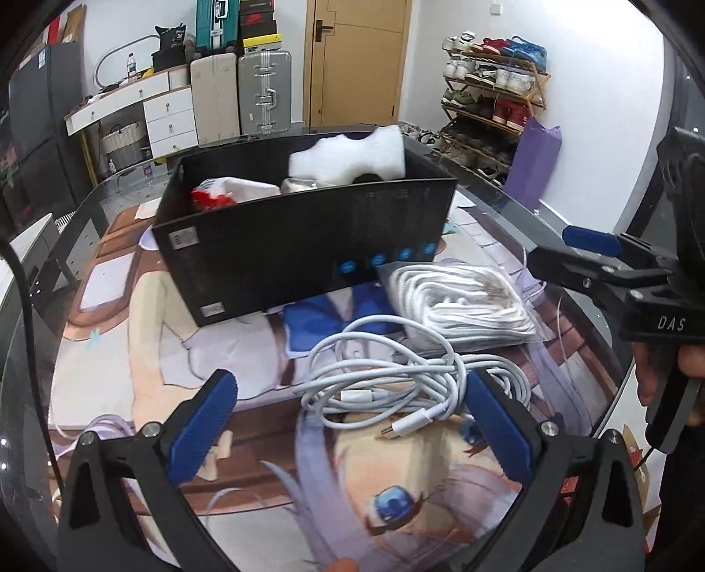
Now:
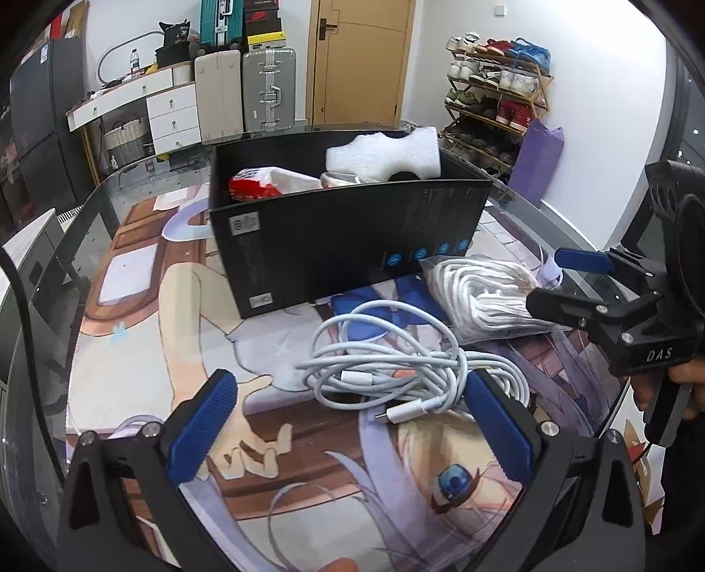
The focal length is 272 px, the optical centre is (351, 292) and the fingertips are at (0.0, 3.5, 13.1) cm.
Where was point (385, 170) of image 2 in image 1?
[345, 174]
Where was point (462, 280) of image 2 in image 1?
[419, 288]
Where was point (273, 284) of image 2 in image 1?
[224, 294]
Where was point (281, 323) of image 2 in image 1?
[233, 331]
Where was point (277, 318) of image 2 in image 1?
[229, 326]
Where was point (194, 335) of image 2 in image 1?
[155, 342]
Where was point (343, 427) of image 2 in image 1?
[279, 438]
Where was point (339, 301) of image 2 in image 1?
[291, 310]
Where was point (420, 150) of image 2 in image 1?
[382, 150]
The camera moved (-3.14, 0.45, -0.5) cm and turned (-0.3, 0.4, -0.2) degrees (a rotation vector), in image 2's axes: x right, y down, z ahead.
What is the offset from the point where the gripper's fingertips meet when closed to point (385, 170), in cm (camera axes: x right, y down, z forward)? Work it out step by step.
Same point in image 1: (345, 174)
Lens distortion: small
Without the rotation = (345, 174) rotated by (0.3, -0.4, 0.2) degrees = (343, 172)
Disparity in x = 343 − 385 = -42 px
Pixels from centre = 343 − 351 = -8 px
Depth = (focal length × move right − pixels from centre × move ahead) ÷ disparity = (272 × (-3.14) − (-8) × (-0.5)) ÷ (-42) = (-854.08 − 4) ÷ (-42) = -858.08 ÷ (-42) = 20.4 cm
Right of the camera ≈ 2.7 cm
Down from the camera ≈ -9.9 cm
From the fingertips = (right, down, depth) − fingertips = (2.7, -9.9, 20.4) − (0.0, 3.5, 13.1) = (2.7, -13.4, 7.3) cm
Would the fingertips close on that exact spot? no
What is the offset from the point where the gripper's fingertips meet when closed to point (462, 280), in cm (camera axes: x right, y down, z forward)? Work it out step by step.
Same point in image 1: (419, 288)
Lens distortion: too large to triangulate
Depth ≈ 15.8 cm
Right of the camera ≈ 6.9 cm
Down from the camera ≈ -0.8 cm
From the fingertips = (right, down, depth) − fingertips = (6.9, -0.8, 15.8) − (0.0, 3.5, 13.1) = (6.9, -4.3, 2.7) cm
Would the fingertips close on that exact spot? no
